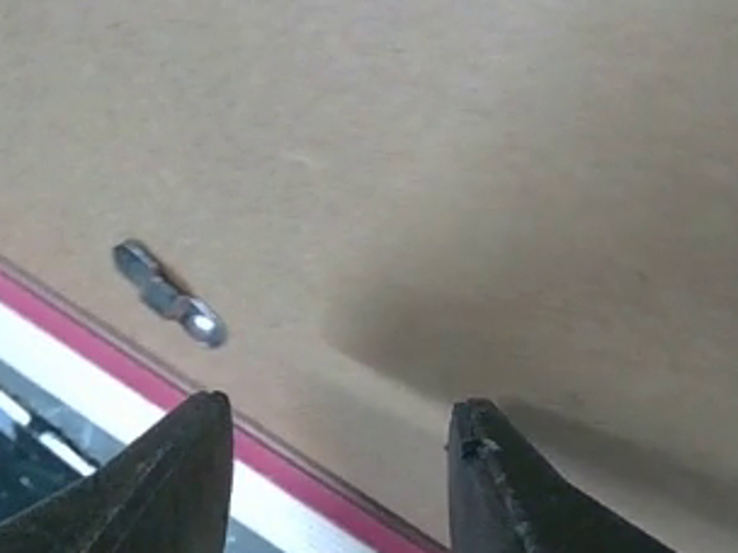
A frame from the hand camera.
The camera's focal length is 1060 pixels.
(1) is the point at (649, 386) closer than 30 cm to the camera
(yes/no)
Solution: yes
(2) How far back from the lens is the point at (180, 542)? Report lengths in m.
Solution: That's 0.110 m.
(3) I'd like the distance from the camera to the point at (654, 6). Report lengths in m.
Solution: Depth: 0.119 m.
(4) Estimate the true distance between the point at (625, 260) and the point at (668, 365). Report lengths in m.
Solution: Approximately 0.016 m.
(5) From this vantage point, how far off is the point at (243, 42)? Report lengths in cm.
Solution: Its depth is about 14.8 cm.
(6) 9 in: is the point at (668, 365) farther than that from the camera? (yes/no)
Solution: no
